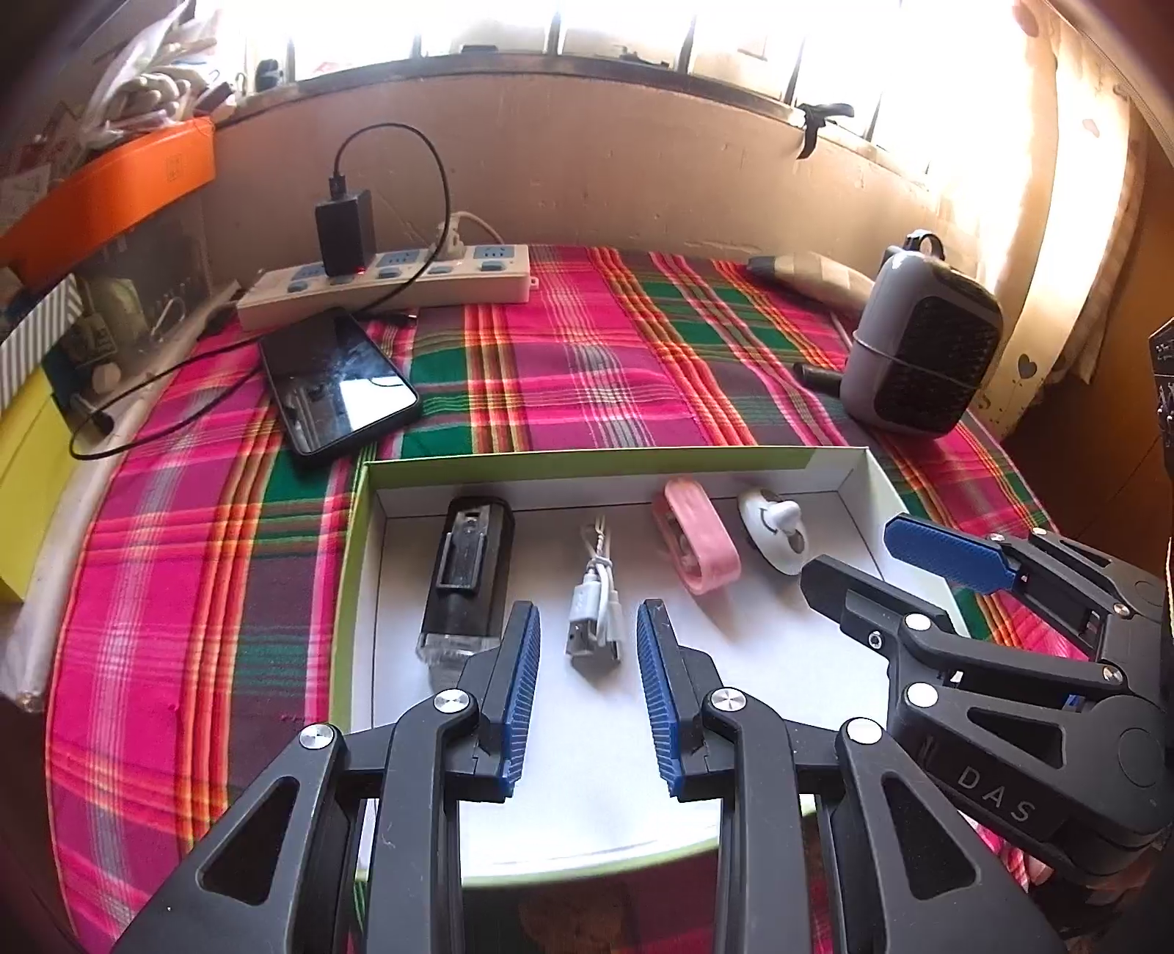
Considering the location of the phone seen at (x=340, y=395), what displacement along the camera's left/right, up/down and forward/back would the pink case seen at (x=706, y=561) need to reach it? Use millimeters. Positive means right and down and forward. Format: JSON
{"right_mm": -186, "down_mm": -83, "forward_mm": 58}
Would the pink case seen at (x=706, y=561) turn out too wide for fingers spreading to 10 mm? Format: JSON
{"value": true}
